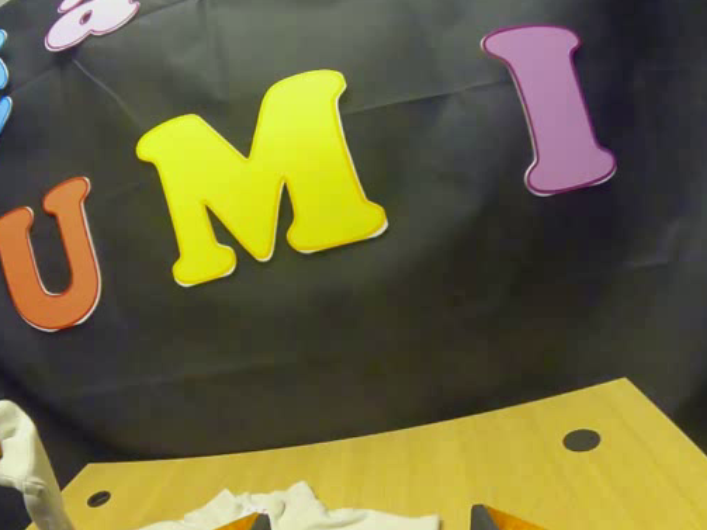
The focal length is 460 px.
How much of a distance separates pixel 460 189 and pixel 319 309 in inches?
12.04

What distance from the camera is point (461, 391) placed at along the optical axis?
2.350ft

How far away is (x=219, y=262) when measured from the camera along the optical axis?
72.0 cm

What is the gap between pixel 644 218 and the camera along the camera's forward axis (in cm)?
62.6

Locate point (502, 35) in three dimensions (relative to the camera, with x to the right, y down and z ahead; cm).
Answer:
(22.8, -42.5, 60.9)

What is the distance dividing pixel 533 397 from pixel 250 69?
0.792 metres

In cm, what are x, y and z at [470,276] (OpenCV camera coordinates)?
(17.9, 1.7, 67.9)

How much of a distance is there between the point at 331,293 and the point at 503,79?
0.473m

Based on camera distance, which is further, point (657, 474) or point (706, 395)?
point (706, 395)

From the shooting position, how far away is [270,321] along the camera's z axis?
72.6 cm

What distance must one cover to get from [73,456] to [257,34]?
1.083 meters

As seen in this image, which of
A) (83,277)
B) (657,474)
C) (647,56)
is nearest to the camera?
(657,474)

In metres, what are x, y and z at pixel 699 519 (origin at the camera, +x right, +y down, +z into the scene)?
(0.385, 0.298, 0.308)

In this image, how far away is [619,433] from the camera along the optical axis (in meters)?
0.533

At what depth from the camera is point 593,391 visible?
67.2cm

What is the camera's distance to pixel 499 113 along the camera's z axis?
0.632 metres

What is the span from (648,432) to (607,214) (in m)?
0.385

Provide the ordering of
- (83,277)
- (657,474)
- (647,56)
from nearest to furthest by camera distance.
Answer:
1. (657,474)
2. (647,56)
3. (83,277)

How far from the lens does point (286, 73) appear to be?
66.9 centimetres

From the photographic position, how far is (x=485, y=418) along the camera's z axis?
69.5 cm

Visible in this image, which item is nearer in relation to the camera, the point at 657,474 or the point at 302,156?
the point at 657,474

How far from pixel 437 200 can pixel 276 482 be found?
567 mm
